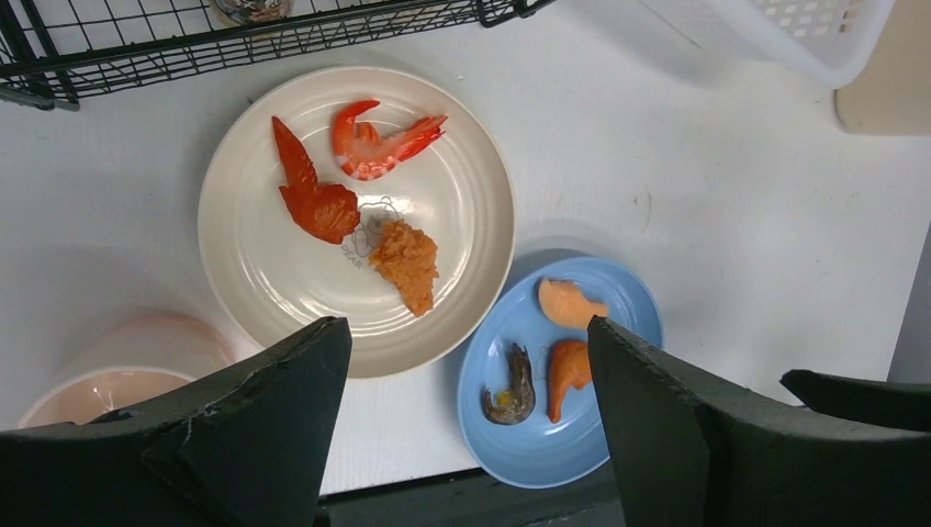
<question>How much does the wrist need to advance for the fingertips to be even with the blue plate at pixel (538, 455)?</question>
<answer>I'd say 58 mm.</answer>
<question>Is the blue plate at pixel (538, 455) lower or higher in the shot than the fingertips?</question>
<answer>The blue plate at pixel (538, 455) is lower in the shot.</answer>
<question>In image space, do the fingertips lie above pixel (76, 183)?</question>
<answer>No.</answer>
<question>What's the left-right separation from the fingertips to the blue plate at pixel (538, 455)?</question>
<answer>58 mm to the right to line up with the blue plate at pixel (538, 455).</answer>
